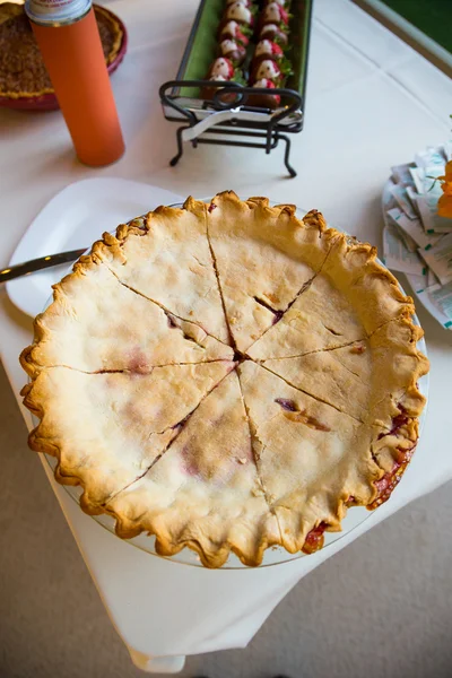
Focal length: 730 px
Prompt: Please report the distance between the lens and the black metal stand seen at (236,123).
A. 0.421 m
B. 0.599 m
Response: B.

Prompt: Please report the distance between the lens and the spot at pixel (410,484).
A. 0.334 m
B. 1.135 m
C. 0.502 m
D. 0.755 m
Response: C.

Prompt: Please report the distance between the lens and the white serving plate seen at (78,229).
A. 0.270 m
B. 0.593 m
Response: B.

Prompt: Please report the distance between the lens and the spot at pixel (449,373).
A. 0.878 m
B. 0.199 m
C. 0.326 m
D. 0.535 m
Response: D.

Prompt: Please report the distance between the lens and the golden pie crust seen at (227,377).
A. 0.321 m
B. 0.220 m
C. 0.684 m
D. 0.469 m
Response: D.

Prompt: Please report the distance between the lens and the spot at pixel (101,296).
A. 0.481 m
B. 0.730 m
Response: A.

